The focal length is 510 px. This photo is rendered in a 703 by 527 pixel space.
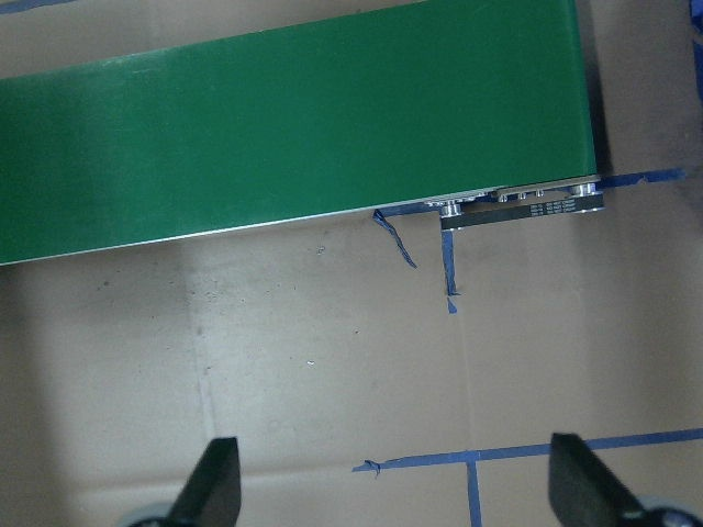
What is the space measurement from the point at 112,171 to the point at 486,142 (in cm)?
29.8

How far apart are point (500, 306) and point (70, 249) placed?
1.228 ft

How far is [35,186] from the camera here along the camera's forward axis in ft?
1.373

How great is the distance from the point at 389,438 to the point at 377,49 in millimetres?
346

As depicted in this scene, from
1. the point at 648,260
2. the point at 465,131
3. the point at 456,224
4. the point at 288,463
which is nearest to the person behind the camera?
the point at 465,131

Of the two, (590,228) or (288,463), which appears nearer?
(590,228)

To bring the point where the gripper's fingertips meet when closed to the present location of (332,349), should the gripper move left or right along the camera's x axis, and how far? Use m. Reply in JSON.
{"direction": "left", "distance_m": 0.032}

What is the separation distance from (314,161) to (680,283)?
0.345 metres

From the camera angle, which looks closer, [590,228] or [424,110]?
[424,110]

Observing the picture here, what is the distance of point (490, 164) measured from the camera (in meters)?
0.392

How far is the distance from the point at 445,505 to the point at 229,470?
415 millimetres

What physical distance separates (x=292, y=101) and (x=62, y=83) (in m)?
0.189

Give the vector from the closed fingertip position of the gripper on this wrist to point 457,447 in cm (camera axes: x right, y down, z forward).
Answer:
(8.7, 11.7, 32.5)

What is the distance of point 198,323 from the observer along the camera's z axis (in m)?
0.492

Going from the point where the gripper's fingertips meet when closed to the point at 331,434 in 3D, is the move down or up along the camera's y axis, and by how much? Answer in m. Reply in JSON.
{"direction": "down", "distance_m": 0.107}

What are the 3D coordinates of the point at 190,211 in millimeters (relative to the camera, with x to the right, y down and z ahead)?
(-131, -42, 409)

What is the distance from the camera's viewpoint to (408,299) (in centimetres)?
47.7

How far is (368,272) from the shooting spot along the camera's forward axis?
0.478 metres

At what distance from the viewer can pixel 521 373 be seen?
0.476 meters

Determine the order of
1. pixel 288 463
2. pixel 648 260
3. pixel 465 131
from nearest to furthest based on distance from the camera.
pixel 465 131 → pixel 648 260 → pixel 288 463

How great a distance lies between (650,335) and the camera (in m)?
0.465

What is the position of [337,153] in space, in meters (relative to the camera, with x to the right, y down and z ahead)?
(-0.013, -0.086, 0.400)

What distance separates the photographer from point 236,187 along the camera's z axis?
1.333ft

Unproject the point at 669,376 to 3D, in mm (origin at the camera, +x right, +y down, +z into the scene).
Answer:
(290, 103, 467)

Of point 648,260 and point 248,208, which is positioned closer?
point 248,208

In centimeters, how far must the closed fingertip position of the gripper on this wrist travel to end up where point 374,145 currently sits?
28.1

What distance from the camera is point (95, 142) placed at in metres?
0.412
